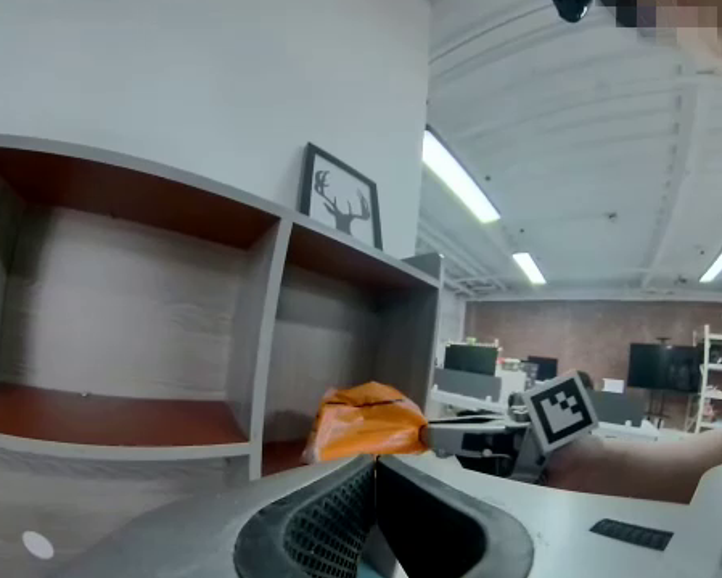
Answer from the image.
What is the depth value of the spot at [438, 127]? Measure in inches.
In this image, the depth of the spot at [438, 127] is roughly 69.6 in.

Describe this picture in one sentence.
A dark gripper points toward a grey shelving unit holding a crumpled orange bag, with a framed deer picture on top and a room with desks and screens in the background.

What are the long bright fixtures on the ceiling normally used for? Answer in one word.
Lighting

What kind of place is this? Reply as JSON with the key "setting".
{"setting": "office"}

